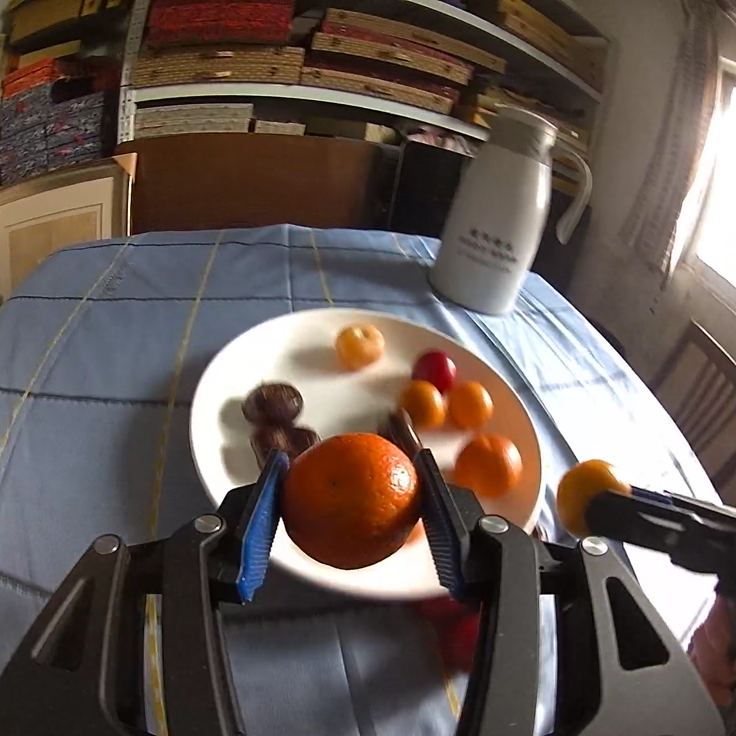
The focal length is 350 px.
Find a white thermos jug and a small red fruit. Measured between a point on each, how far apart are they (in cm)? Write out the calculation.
White thermos jug: pixel (500, 205), depth ~ 38.0 cm
Small red fruit: pixel (434, 366), depth ~ 28.3 cm
Difference across the image ~ 24.3 cm
Depth difference = 38.0 - 28.3 = 9.7 cm
Total distance = sqrt(difference across the image**2 + depth difference**2) = sqrt(24.3**2 + 9.7**2) = 26.2 cm
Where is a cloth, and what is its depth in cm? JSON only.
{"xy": [57, 438], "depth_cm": 19.6}
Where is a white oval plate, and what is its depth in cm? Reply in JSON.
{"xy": [290, 349], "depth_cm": 30.0}
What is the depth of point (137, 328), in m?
0.312
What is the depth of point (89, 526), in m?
0.160
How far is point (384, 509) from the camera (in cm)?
9.2
